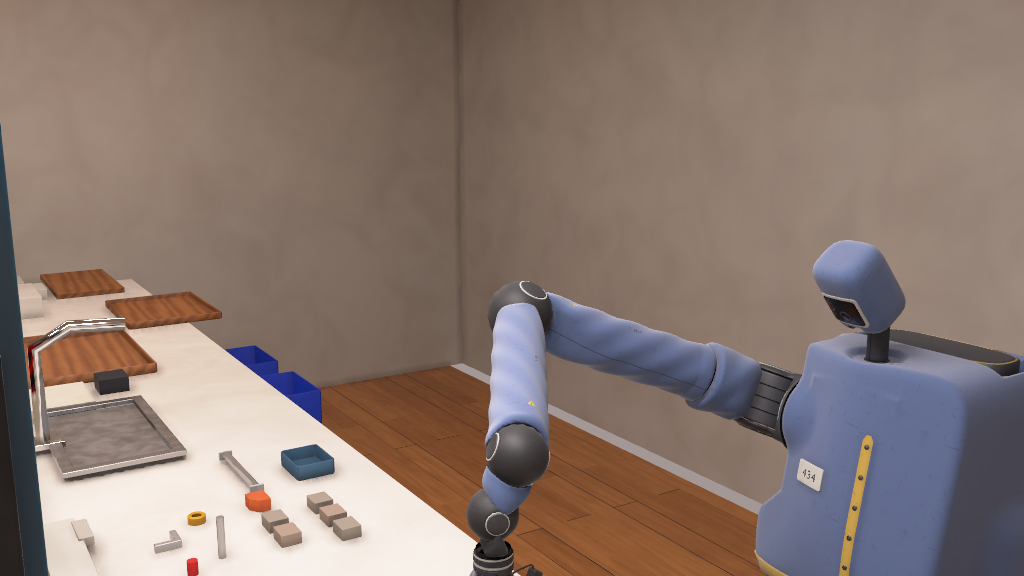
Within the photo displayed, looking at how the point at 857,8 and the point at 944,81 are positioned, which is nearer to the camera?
the point at 944,81

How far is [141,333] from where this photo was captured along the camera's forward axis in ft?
12.750

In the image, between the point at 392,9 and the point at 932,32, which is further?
the point at 392,9

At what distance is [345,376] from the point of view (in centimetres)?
626.6

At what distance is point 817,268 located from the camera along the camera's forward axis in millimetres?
1679

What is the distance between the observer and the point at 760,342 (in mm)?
4320

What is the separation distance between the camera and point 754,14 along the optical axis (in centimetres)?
414.3

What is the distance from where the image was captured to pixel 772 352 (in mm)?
4266

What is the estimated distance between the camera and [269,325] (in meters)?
5.936

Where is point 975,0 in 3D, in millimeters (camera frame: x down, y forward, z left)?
(-977, 3303, -1575)

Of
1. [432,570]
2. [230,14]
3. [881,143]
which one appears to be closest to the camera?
[432,570]

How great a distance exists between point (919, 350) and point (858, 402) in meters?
0.175

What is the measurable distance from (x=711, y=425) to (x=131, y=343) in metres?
2.623

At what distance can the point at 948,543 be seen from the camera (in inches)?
63.59

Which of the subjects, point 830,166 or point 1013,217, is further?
point 830,166

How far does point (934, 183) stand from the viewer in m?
3.509

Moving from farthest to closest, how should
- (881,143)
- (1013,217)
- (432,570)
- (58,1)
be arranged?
1. (58,1)
2. (881,143)
3. (1013,217)
4. (432,570)

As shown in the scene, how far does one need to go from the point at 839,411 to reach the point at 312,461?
4.511 feet

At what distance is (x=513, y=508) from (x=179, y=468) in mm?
1410

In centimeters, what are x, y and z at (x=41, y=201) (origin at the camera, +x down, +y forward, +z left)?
(-45.8, 514.9, 249.3)

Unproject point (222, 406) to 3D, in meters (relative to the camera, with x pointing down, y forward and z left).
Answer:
(0.363, 2.980, 0.888)

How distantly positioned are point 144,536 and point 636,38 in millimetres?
3524

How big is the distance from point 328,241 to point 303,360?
0.763 meters
